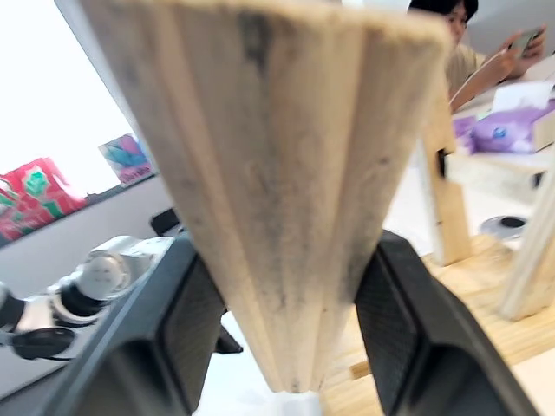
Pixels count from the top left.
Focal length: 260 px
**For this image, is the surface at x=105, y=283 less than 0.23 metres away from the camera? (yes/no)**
no

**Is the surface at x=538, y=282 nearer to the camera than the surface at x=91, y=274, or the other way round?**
the surface at x=538, y=282

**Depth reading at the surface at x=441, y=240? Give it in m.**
roughly 0.306 metres

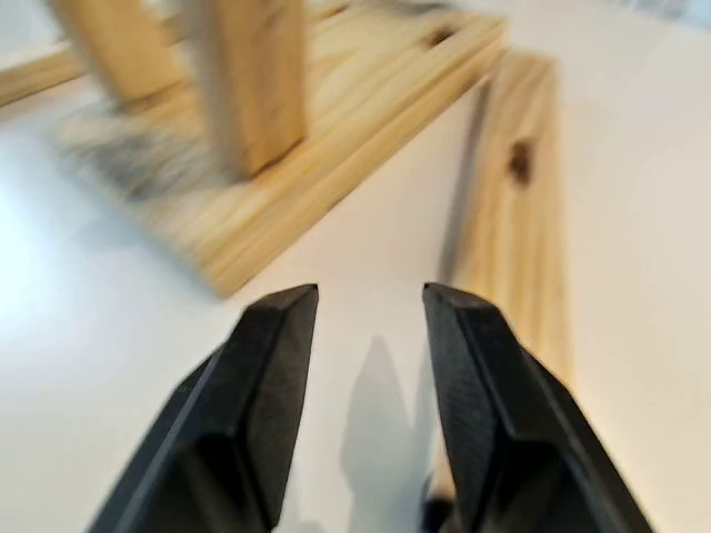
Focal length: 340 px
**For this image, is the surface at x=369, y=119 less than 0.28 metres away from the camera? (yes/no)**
yes

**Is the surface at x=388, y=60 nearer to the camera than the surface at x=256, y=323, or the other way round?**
the surface at x=256, y=323

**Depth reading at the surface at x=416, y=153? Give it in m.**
roughly 0.192 metres

